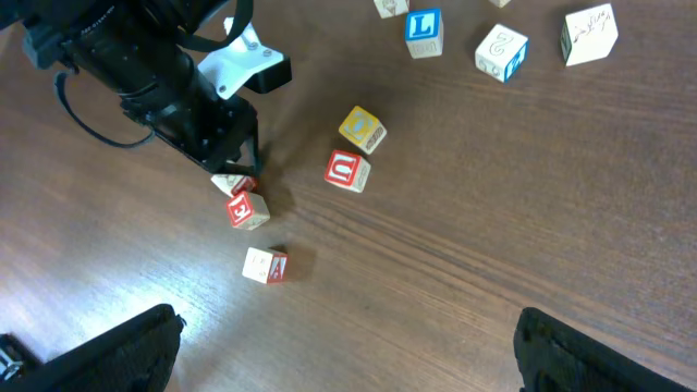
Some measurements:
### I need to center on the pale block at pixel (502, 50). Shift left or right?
Right

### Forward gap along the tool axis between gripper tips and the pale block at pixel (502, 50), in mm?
250 mm

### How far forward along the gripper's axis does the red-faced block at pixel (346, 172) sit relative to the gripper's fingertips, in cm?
23.7 cm

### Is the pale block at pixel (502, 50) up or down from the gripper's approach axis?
Up

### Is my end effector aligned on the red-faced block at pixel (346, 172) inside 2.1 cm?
No

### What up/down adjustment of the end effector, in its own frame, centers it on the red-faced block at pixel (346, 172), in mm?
47 mm down

